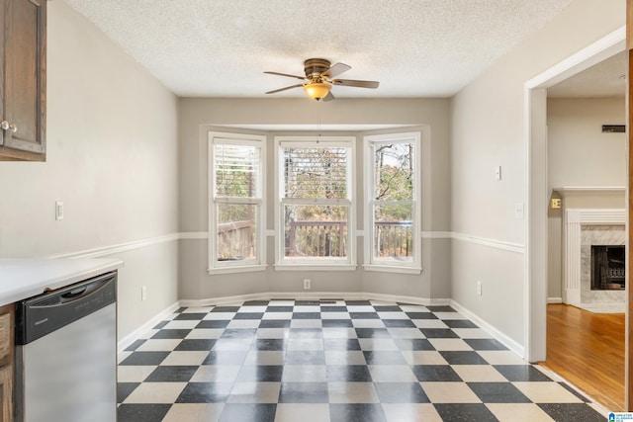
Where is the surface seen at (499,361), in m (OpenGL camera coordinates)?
(1.40, -1.14, -3.09)

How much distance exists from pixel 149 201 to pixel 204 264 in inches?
47.7

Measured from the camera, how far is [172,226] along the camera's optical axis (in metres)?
4.55

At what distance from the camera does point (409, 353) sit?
10.6 feet

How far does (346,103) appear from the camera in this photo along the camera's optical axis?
4.89 m

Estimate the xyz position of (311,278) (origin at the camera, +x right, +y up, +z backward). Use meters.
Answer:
(-0.07, -0.86, -5.21)

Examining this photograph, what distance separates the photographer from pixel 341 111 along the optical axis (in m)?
4.90

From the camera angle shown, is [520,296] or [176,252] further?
[176,252]

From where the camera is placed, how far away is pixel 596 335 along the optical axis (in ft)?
12.4

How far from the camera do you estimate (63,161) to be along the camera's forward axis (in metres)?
2.60

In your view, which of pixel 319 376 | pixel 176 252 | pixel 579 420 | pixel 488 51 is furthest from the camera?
pixel 176 252

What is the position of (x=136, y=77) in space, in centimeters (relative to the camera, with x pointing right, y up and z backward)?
(-163, 121, -368)

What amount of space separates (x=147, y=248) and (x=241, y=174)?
164 centimetres

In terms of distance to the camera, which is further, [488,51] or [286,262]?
[286,262]

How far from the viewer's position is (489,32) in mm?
3092

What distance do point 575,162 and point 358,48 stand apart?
3.37 m

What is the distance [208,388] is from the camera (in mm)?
2584

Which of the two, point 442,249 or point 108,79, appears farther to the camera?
point 442,249

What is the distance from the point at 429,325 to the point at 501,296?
2.52ft

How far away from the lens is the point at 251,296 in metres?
5.10

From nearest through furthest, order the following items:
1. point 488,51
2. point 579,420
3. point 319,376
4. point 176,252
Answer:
point 579,420 → point 319,376 → point 488,51 → point 176,252

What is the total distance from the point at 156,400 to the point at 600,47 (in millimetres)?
3348

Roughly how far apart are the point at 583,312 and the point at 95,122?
5290mm
